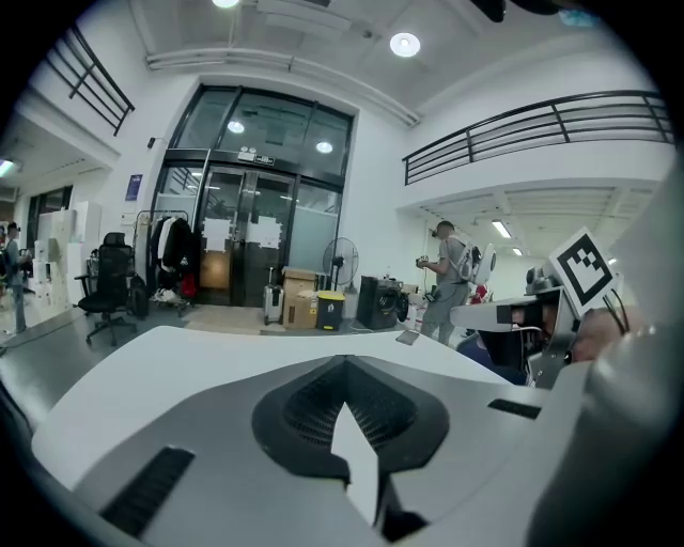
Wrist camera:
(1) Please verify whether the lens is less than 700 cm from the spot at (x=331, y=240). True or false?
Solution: true
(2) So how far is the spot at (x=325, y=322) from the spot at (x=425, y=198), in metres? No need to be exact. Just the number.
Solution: 2.78
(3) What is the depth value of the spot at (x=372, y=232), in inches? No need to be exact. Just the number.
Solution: 121
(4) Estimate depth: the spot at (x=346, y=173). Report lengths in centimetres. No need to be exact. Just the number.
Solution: 296
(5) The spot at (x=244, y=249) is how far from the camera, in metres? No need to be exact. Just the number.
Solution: 2.51
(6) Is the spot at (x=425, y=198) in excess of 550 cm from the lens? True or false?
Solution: false
